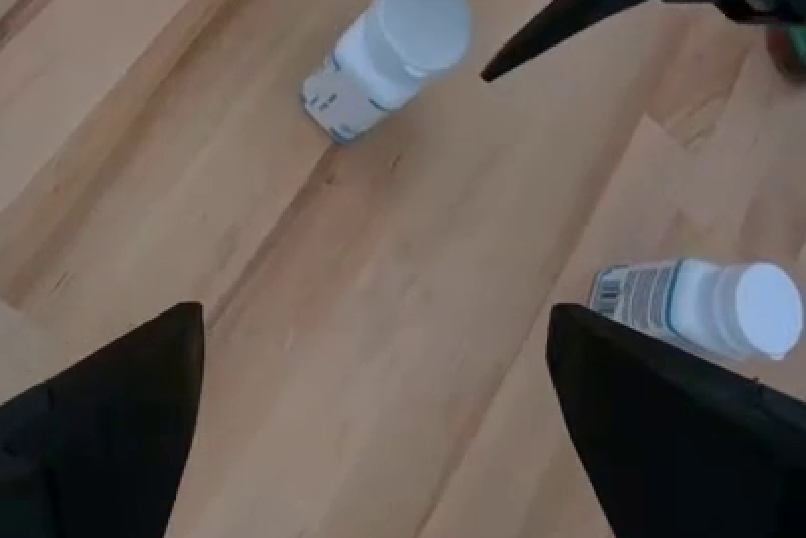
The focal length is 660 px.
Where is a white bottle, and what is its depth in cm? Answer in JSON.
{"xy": [405, 43], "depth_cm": 24.0}
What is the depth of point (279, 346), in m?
0.294
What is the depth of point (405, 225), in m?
0.321
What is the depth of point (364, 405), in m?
0.303
